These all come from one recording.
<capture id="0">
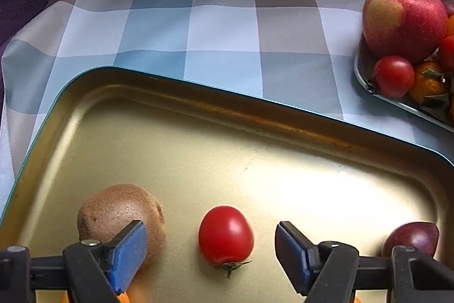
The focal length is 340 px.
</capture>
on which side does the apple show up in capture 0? Right
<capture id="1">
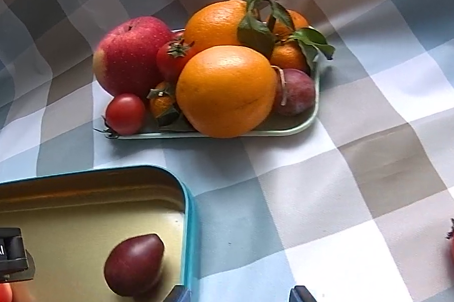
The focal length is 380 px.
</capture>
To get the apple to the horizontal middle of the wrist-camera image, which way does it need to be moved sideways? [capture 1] Right
